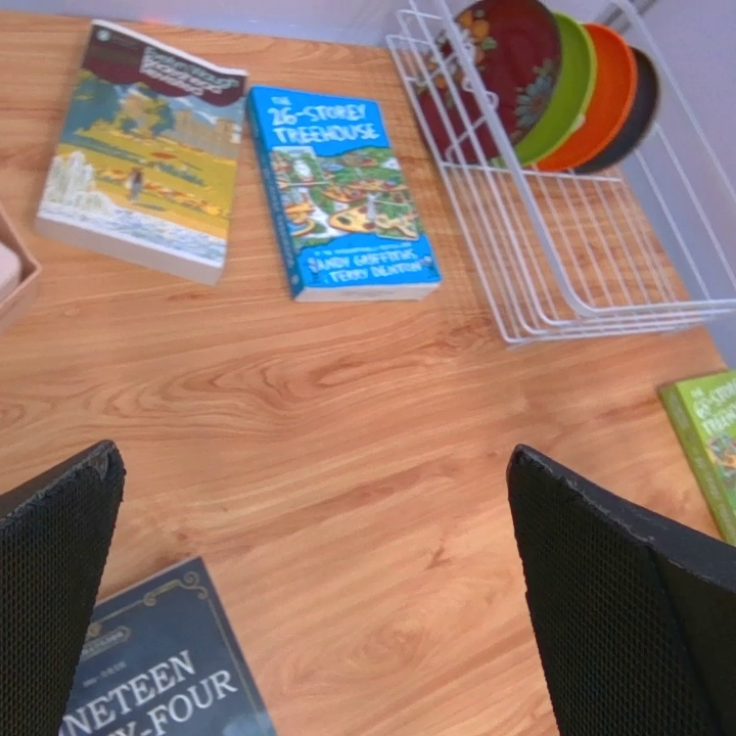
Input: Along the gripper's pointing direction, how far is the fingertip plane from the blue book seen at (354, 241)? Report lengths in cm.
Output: 35.4 cm
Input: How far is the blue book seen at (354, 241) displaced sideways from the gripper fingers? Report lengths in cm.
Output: right: 2.9 cm
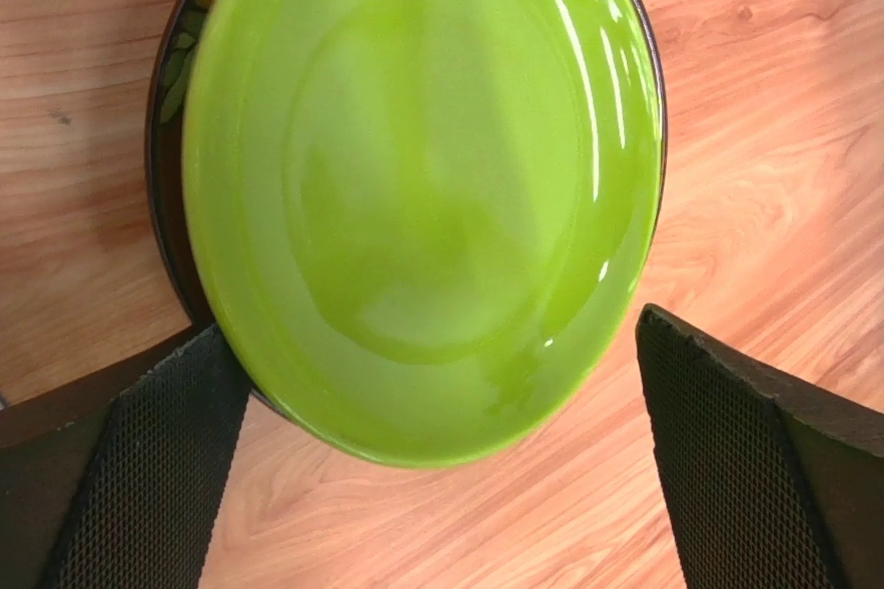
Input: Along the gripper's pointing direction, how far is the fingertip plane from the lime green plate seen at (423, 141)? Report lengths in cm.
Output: 2.3 cm
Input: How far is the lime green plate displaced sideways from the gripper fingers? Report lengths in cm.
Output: left: 0.5 cm
